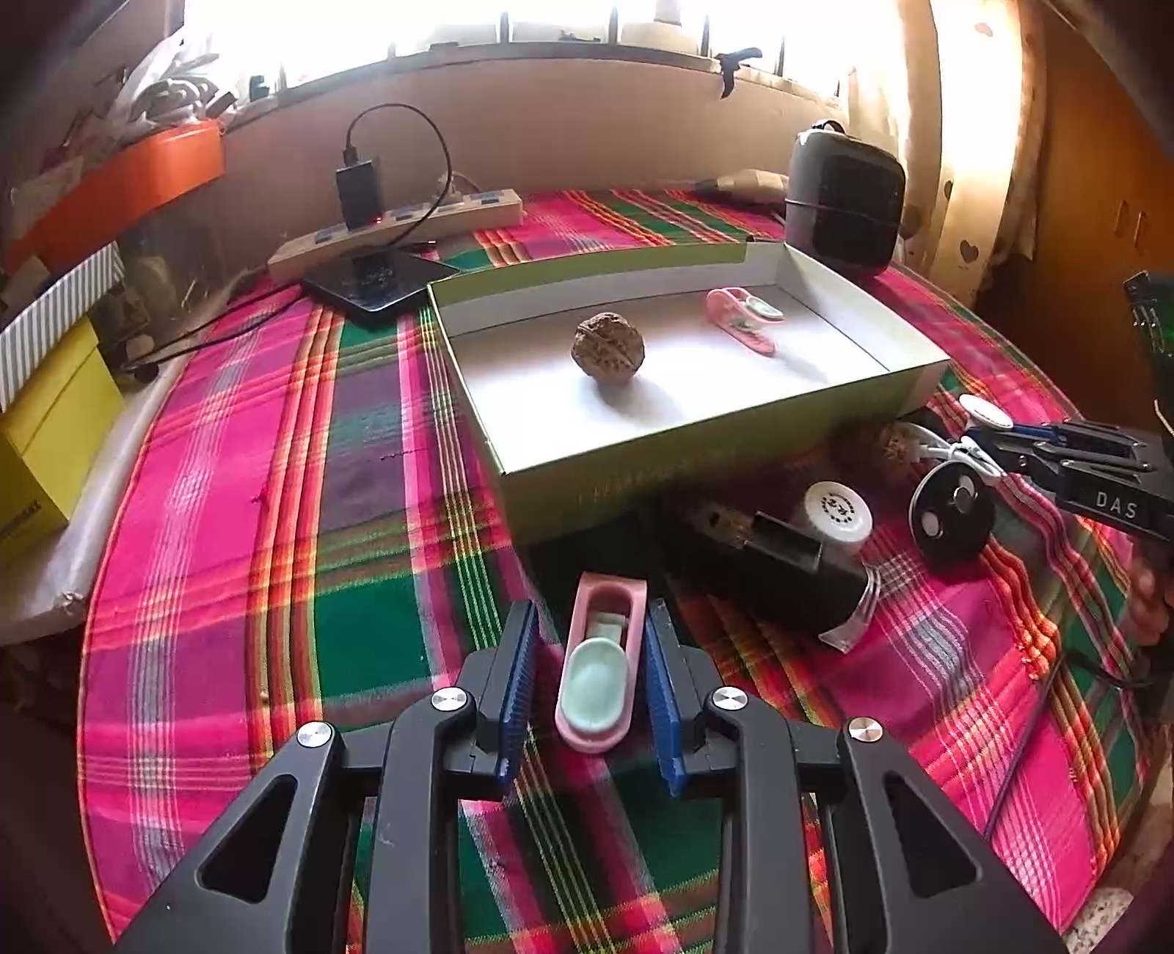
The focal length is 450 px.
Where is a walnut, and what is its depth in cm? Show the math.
Position in the image: (609, 349)
Endpoints: (579, 323), (635, 372)
Apparent size = sqrt((635 - 579)^2 + (372 - 323)^2) = 74 px
True size ≈ 3.2 cm
Depth = focal length * true size / apparent size = 450 * 3.2 / 74 = 19.5 cm
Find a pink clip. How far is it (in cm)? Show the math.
Position in the image: (596, 687)
Endpoints: (564, 659), (637, 670)
Apparent size = sqrt((637 - 564)^2 + (670 - 659)^2) = 74 px
True size ≈ 1.7 cm
Depth = focal length * true size / apparent size = 450 * 1.7 / 74 = 10.3 cm
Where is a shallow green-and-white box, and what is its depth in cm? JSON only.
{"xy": [870, 352], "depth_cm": 23.3}
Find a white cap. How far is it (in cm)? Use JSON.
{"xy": [837, 514], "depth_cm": 13.3}
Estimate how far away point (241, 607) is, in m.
0.126
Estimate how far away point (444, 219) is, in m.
0.347
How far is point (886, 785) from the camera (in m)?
0.052
